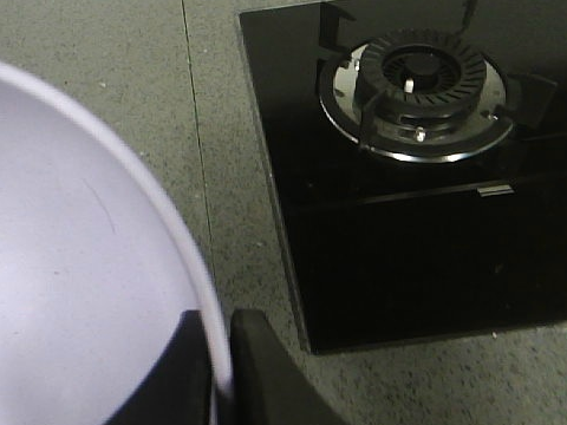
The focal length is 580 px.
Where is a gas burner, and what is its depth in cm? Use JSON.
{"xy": [417, 96], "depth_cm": 49.4}
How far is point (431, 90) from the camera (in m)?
0.513
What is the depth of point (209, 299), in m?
0.109
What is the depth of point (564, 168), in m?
0.475
